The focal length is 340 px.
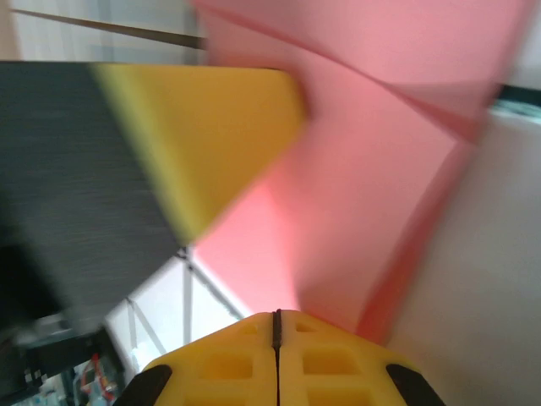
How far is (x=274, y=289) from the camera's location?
11.6cm

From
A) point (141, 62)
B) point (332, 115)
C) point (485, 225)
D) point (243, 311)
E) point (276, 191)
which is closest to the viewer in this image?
point (485, 225)

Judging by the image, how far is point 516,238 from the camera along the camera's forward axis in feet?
0.19

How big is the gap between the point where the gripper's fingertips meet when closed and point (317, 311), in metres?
0.01

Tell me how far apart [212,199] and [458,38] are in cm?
5.2

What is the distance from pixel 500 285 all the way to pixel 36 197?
0.287 ft

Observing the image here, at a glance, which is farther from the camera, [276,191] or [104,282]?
[276,191]

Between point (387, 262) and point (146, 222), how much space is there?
54 millimetres

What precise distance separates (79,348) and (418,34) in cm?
47.2

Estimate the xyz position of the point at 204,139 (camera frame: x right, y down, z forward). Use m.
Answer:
(-0.012, -0.013, 0.062)

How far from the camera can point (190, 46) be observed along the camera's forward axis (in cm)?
12.5

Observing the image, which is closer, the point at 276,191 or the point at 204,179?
the point at 204,179

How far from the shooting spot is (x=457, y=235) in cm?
6.5

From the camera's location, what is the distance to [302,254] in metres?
0.10

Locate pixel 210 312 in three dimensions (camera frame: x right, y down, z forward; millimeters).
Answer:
(-29, 51, 160)

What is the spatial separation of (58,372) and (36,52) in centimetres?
36.8

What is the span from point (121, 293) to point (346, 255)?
0.06 m

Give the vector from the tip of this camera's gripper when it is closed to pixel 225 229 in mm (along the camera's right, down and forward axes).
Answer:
(-20, -25, 40)

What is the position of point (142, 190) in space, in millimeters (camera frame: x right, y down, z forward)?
(-24, -3, 61)

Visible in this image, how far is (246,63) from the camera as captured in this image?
0.10 metres

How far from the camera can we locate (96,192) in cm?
6.1

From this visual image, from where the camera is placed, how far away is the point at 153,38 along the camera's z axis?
14.7 centimetres

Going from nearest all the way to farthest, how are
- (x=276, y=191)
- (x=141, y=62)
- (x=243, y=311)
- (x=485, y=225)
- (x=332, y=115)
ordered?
1. (x=485, y=225)
2. (x=332, y=115)
3. (x=276, y=191)
4. (x=243, y=311)
5. (x=141, y=62)

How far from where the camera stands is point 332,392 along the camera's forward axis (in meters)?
0.06

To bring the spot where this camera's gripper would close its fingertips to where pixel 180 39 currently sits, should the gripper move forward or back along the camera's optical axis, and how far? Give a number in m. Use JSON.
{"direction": "forward", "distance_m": 0.037}

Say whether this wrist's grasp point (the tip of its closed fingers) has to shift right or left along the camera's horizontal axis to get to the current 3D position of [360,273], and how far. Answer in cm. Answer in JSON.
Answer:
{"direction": "right", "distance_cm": 2.1}
